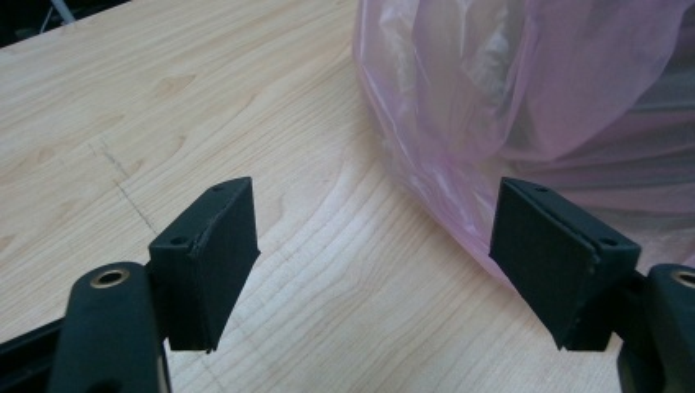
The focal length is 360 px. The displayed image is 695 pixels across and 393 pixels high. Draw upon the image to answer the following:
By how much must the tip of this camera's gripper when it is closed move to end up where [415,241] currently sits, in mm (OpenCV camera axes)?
(29, 18, 88)

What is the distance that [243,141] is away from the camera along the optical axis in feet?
0.832

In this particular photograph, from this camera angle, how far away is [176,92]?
290 millimetres

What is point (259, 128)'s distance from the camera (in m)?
0.261

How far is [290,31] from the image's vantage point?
0.341 meters

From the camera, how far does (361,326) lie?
0.571ft

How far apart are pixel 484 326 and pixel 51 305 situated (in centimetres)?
22.2

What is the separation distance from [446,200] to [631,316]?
142 millimetres

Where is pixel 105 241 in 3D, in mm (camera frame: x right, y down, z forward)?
(-142, 26, 207)

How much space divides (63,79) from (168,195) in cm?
18.5

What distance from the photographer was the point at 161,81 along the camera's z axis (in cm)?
30.0

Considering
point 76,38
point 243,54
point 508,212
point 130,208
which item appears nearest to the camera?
point 508,212

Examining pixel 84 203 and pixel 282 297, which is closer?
pixel 282 297

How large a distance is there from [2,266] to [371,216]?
211 millimetres

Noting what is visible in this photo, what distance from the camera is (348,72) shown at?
0.299 metres

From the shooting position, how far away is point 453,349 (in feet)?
0.545

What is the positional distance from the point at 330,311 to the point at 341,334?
0.013 meters

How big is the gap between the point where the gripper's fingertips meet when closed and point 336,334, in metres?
0.085

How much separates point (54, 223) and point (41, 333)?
0.201 m

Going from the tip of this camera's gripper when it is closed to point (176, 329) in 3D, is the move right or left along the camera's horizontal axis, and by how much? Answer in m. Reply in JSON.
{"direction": "left", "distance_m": 0.045}

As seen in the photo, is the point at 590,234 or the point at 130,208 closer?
the point at 590,234

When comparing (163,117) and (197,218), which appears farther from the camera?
(163,117)

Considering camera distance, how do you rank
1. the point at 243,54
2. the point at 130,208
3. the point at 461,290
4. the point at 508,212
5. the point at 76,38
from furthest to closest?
the point at 76,38 → the point at 243,54 → the point at 130,208 → the point at 461,290 → the point at 508,212

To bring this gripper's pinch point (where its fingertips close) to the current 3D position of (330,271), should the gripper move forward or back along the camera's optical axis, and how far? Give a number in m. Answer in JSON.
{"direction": "forward", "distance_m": 0.079}

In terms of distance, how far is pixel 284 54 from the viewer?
318 mm

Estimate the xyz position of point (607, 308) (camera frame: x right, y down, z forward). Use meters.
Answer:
(0.054, 0.023, 0.073)

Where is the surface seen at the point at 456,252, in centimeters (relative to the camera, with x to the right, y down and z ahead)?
(6.0, 3.1, 19.6)
